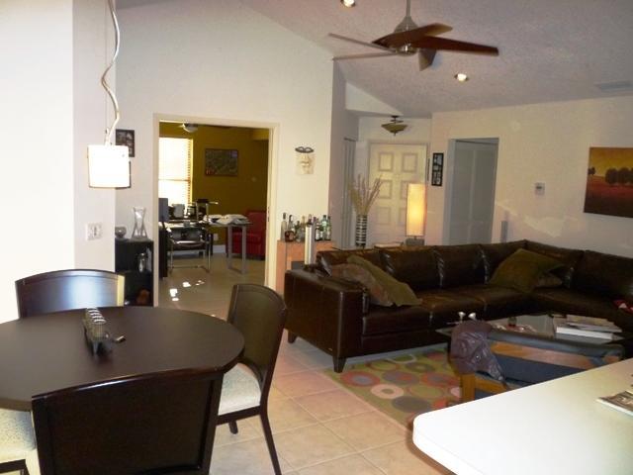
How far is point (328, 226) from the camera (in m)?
6.72
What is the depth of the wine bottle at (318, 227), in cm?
665.4
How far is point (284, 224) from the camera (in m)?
6.42
